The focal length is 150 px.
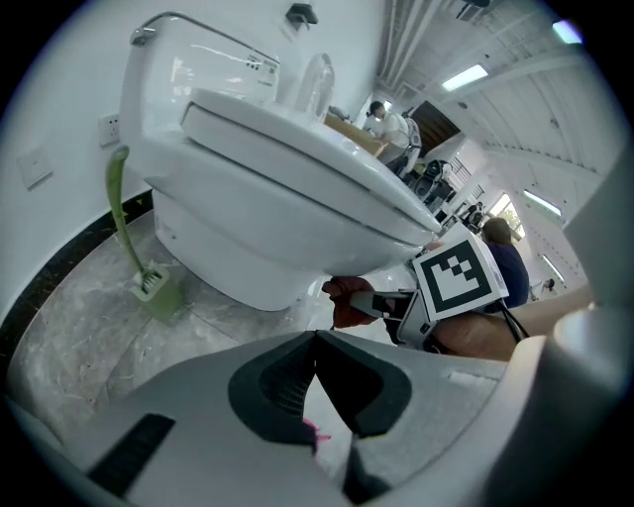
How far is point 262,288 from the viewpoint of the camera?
1.145ft

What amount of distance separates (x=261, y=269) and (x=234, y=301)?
0.635ft

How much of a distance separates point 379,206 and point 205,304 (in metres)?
0.47

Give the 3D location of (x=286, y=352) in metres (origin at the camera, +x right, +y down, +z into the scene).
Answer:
(-0.016, 0.054, 0.073)

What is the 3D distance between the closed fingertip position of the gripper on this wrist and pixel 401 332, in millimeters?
82

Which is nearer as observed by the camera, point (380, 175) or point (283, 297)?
point (380, 175)

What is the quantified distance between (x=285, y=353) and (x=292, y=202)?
11.3 centimetres

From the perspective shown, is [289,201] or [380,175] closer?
[380,175]

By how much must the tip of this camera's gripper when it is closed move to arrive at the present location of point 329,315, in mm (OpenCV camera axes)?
(42, 165, 402)

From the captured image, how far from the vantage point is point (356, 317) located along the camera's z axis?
218 mm

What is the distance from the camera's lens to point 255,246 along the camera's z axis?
0.602 feet

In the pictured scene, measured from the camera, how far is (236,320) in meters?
0.37

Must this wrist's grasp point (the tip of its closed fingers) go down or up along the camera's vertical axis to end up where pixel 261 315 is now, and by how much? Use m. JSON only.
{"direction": "down", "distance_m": 0.127}

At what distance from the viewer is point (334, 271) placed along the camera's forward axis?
20.1 cm

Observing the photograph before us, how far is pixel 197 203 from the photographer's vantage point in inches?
6.19

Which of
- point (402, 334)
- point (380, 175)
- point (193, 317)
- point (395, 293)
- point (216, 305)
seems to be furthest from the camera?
point (216, 305)

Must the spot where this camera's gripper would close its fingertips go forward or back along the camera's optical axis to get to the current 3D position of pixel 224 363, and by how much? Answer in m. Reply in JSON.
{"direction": "back", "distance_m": 0.054}

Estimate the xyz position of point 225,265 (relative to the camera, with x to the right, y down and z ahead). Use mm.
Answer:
(-213, 27, 323)

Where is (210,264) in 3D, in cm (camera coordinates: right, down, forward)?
(-27.3, 2.7, 34.3)

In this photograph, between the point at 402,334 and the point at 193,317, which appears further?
the point at 193,317

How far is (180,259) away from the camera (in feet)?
1.26

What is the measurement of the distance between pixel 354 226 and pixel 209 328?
428mm

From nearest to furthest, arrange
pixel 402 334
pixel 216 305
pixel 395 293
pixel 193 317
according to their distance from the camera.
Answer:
pixel 402 334
pixel 395 293
pixel 193 317
pixel 216 305

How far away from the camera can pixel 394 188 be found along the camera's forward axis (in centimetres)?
10.9

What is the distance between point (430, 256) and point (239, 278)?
368 millimetres

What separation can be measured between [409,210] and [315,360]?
0.494 feet

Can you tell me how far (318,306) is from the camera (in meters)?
0.52
